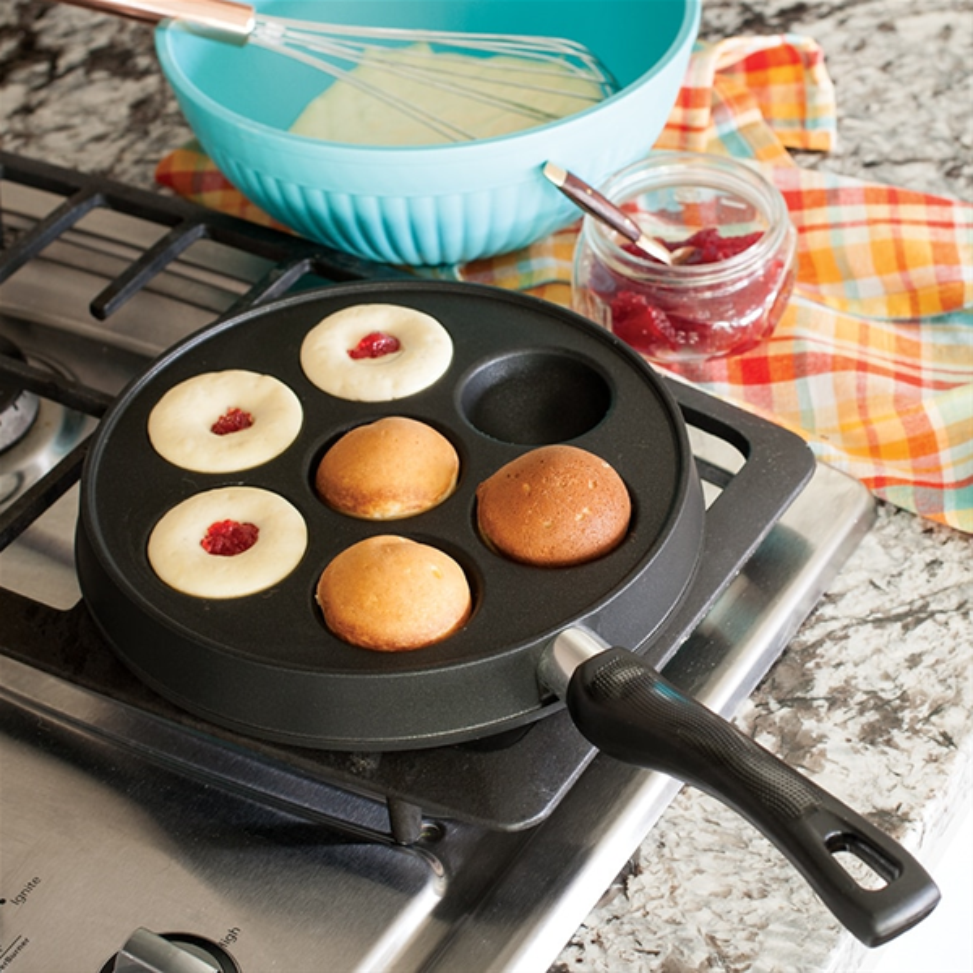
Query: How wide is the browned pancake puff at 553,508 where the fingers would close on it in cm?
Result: 5.7 cm
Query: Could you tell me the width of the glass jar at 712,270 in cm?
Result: 9.7 cm
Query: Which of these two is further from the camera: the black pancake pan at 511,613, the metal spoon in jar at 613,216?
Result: The metal spoon in jar
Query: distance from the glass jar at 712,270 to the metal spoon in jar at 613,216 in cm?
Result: 5.0 cm
